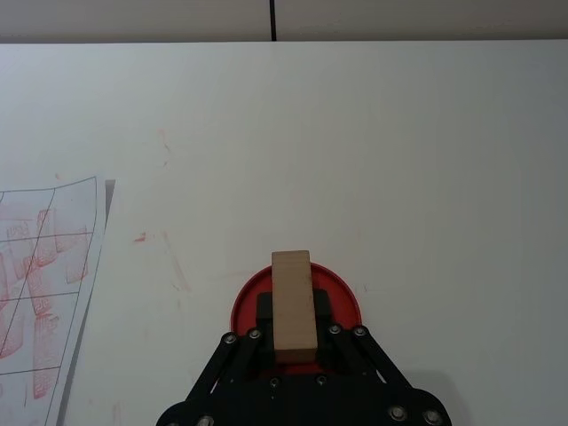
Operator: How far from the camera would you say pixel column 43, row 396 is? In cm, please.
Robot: Pixel column 43, row 396 sits about 17.4 centimetres away.
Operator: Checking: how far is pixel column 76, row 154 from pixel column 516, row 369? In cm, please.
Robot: 29.9 centimetres or so.
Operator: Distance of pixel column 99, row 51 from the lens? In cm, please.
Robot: Roughly 29.4 centimetres.
